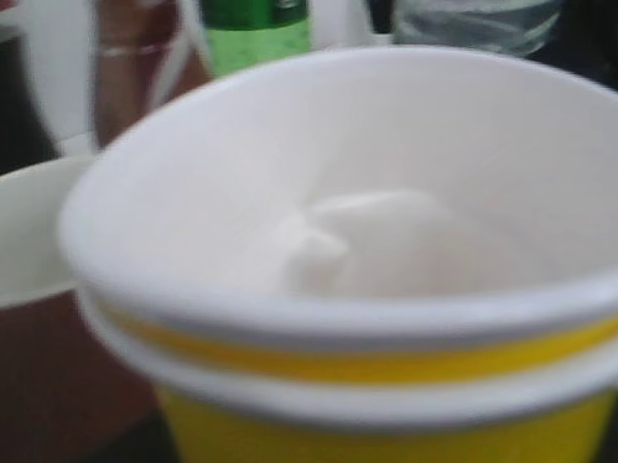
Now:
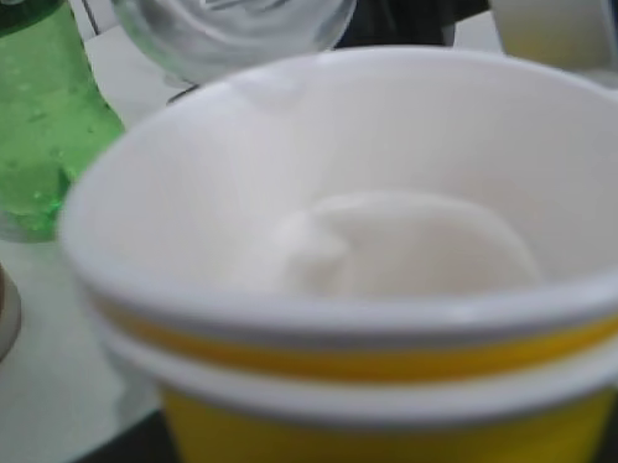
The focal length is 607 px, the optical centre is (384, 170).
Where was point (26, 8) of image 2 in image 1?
[288, 13]
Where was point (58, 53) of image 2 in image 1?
[298, 50]
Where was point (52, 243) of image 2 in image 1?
hidden
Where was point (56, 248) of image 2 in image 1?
hidden
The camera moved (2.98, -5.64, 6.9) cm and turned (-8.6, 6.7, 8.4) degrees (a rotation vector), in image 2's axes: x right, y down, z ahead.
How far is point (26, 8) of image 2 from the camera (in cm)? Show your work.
Same point in image 1: (288, 13)
Lens distortion: small
Without the rotation = (288, 13) rotated by (8.6, -6.7, -8.4) degrees = (176, -72)
Parallax in x = 176 - 26 = 150 px
Pixels from centre = 176 - 384 = -208 px
Depth = (focal length · move right - pixels from centre · move ahead) / parallax = (607 · 2.98 - (-208) · 6.9) / 150 = (1808.86 - (-1435.2)) / 150 = 3244.06 / 150 = 21.6 cm
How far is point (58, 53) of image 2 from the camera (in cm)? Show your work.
Same point in image 1: (298, 50)
Lens distortion: small
Without the rotation = (298, 50) rotated by (8.6, -6.7, -8.4) degrees = (194, -32)
Parallax in x = 194 - 58 = 136 px
Pixels from centre = 194 - 384 = -190 px
Depth = (focal length · move right - pixels from centre · move ahead) / parallax = (607 · 2.98 - (-190) · 6.9) / 136 = (1808.86 - (-1311)) / 136 = 3119.86 / 136 = 22.9 cm
